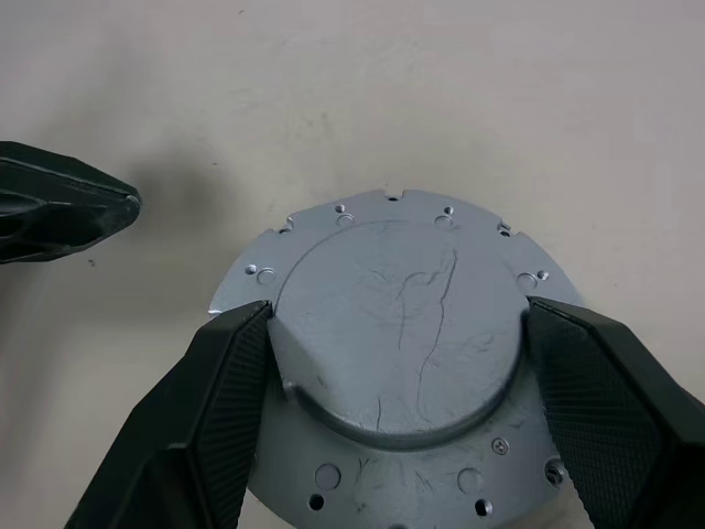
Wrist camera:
In the real scene, the lid at (397, 332) and the surface at (659, 401) are separated by 5 centimeters, point to point.
The range from the camera to the surface at (575, 240) is 14 centimeters.
Along the camera's viewing axis, the surface at (340, 497) is 8 centimeters out.
From where the picture was taken, the surface at (430, 202) is about 11 centimeters away.
The estimated distance from the surface at (430, 202) to the surface at (334, 193) is 5 centimeters.
The range from the camera to the lid at (397, 332) is 9 centimeters.
Measured in 3D, the distance from the surface at (575, 240) to the surface at (340, 444) is 10 centimeters.
The surface at (334, 193) is at a depth of 16 centimeters.
